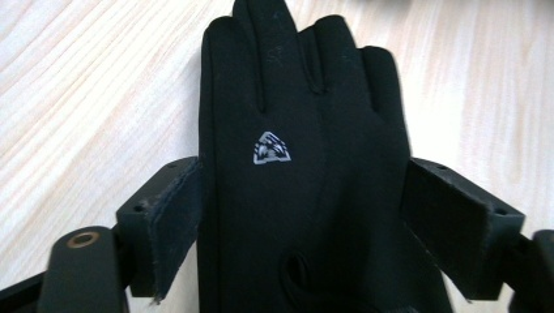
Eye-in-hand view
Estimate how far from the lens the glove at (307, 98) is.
The depth is 151 millimeters.
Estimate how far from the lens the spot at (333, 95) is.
The depth is 155 millimeters.
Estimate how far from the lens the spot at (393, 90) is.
The depth is 166 millimeters.
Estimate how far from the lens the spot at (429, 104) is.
The depth is 176 millimeters.
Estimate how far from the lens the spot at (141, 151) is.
The depth is 142 millimeters.
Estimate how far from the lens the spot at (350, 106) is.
The depth is 151 millimeters.
